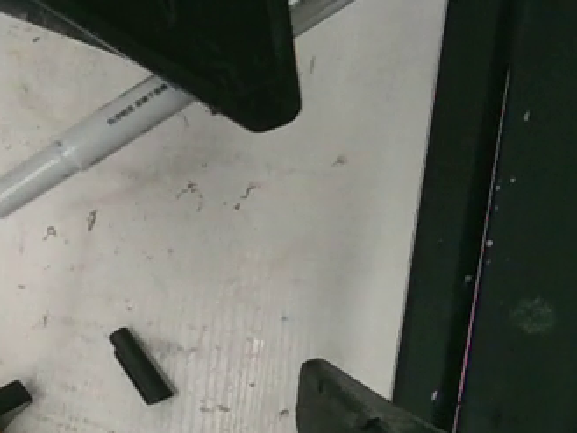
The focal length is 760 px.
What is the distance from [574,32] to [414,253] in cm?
11.6

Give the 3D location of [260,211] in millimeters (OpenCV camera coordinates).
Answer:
(-15, -2, 371)

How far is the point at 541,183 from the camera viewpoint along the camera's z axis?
35.7 centimetres

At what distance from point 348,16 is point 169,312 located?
0.542 ft

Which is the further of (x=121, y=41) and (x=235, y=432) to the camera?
(x=235, y=432)

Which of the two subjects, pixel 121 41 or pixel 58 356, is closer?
pixel 121 41

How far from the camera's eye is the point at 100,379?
36.5 cm

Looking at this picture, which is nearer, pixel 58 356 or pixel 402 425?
pixel 402 425

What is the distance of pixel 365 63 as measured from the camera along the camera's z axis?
1.238 feet

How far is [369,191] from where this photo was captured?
0.365 m

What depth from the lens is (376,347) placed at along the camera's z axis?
1.153 feet

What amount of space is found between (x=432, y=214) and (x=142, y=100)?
217mm

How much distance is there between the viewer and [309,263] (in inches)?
14.27

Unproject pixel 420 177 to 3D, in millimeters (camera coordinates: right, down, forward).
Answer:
(57, -16, 364)

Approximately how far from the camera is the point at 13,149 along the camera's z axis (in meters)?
0.395

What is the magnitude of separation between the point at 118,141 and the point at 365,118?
21.9cm

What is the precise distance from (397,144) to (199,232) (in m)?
0.100

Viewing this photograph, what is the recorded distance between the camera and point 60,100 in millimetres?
397

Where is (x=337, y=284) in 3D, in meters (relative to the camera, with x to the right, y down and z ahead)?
(0.021, 0.032, 0.359)

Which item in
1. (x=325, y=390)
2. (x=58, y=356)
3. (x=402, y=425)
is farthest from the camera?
(x=58, y=356)

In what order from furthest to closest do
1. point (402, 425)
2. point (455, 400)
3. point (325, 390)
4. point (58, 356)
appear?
1. point (58, 356)
2. point (455, 400)
3. point (325, 390)
4. point (402, 425)

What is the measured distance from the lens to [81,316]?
0.372 metres

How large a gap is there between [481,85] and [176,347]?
0.183 meters
